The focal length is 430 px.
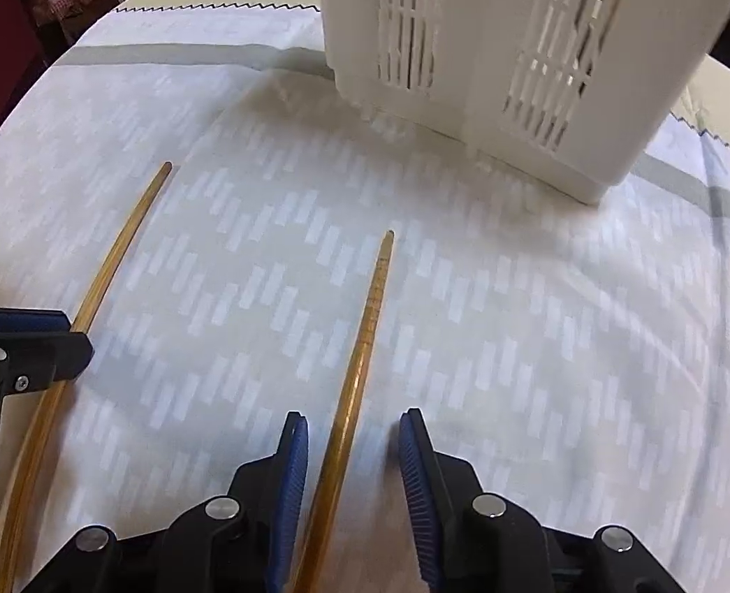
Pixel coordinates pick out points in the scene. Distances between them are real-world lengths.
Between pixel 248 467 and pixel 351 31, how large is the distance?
157mm

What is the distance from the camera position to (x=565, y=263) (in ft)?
0.492

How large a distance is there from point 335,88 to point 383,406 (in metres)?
0.148

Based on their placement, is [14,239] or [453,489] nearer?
[453,489]

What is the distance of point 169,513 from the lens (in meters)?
0.114

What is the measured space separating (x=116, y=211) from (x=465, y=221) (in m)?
0.146

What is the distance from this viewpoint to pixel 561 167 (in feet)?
0.501

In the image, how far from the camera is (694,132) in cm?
19.0

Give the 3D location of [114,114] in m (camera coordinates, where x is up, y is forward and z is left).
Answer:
(0.102, 0.192, 0.136)

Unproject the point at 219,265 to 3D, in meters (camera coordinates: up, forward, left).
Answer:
(0.012, 0.151, 0.053)

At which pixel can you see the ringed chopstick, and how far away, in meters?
(363, 352), 0.137 meters

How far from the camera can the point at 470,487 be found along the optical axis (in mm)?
87

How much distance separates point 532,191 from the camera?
0.537 feet

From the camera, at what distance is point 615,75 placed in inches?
4.14

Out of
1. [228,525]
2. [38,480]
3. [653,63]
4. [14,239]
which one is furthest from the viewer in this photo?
[14,239]

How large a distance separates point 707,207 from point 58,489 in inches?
12.32

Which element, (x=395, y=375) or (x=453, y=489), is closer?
(x=453, y=489)

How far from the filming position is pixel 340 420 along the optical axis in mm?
128
